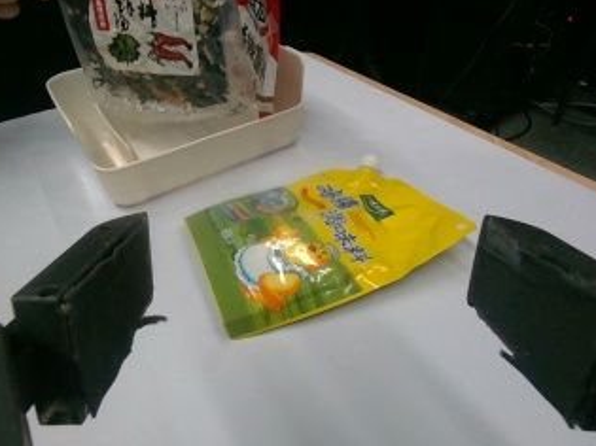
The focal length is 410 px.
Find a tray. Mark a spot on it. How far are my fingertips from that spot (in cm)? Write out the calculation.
Where the fingertips would meet: at (302, 242), depth ≈ 11.2 cm
Tray: at (212, 148), depth ≈ 39.9 cm
Ahead = object depth - fingertip depth = 39.9 - 11.2 = 28.7 cm
Right of the fingertips ≈ -6.4 cm
Down from the fingertips ≈ -7.4 cm
Distance = √(ahead² + right² + down²) = √(28.7² + (-6.4)² + (-7.4)²) = 30.3 cm
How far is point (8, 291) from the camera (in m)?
0.324
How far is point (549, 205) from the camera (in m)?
0.367
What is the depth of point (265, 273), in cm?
29.7
